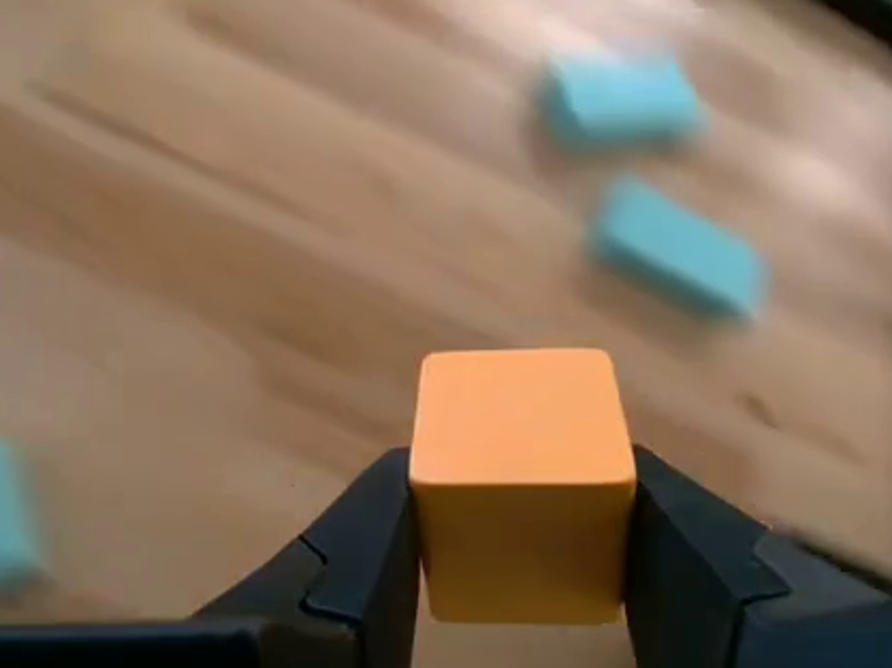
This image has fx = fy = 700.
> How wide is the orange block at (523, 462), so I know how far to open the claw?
About 3 centimeters.
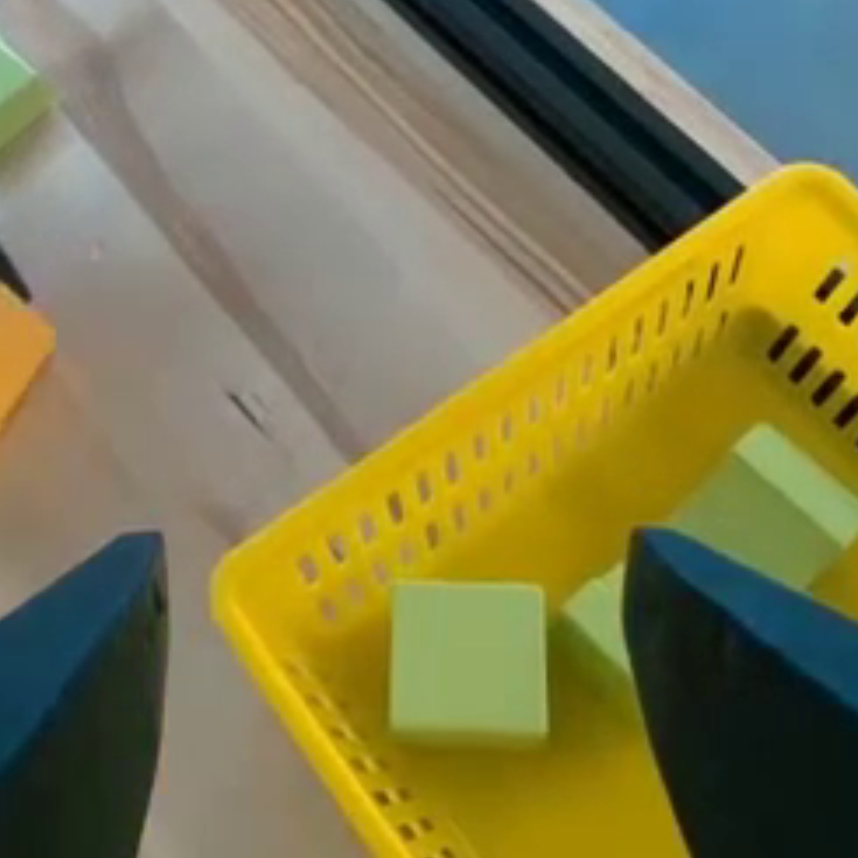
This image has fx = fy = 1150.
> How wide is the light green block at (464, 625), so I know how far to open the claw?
About 3 centimeters.
